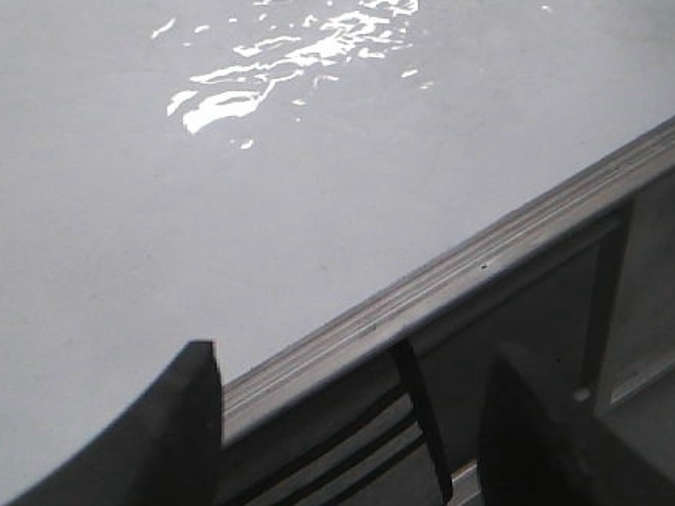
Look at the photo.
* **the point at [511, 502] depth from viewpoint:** 10 centimetres
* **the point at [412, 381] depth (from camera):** 44 centimetres
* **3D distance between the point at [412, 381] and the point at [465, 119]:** 19 centimetres
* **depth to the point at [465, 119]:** 29 centimetres
